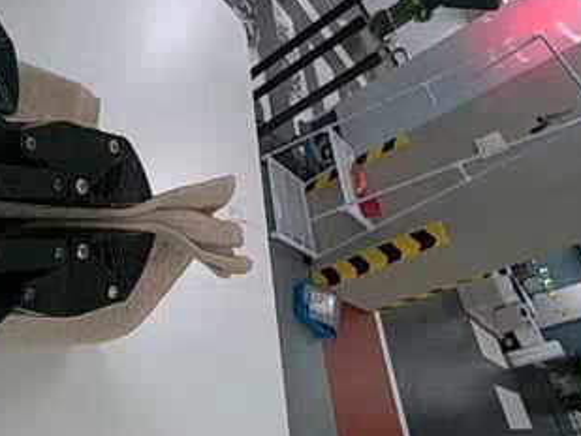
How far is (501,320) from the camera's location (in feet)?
24.839

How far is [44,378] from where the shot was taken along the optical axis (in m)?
0.274

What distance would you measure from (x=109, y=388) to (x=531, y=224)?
87.78 inches

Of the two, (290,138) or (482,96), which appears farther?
(290,138)

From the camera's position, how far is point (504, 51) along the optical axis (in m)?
2.201

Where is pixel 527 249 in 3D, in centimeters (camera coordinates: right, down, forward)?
(134.9, 17.7, 231.2)

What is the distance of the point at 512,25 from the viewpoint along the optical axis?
2.269 meters

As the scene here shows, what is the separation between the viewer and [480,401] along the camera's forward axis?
15.273 ft

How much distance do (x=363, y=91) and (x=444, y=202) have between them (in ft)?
3.424

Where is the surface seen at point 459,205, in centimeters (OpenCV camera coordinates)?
(84.1, -6.1, 202.4)

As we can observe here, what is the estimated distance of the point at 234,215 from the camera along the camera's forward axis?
528 millimetres

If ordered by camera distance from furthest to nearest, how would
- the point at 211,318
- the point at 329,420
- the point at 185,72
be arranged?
the point at 329,420 → the point at 185,72 → the point at 211,318

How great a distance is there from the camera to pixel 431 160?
2224mm

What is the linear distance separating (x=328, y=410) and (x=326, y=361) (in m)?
0.261

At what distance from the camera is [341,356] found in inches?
96.85

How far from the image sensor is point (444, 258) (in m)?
2.282

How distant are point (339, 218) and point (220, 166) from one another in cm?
189.7

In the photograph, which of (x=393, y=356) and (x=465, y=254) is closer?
(x=465, y=254)

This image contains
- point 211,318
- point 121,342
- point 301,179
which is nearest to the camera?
point 121,342

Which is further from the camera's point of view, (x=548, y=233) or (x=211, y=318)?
(x=548, y=233)

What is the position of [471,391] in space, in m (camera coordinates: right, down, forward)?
(1.990, 1.919, 4.482)

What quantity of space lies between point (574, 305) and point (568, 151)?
1245.7 centimetres

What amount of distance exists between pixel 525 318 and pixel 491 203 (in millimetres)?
7024
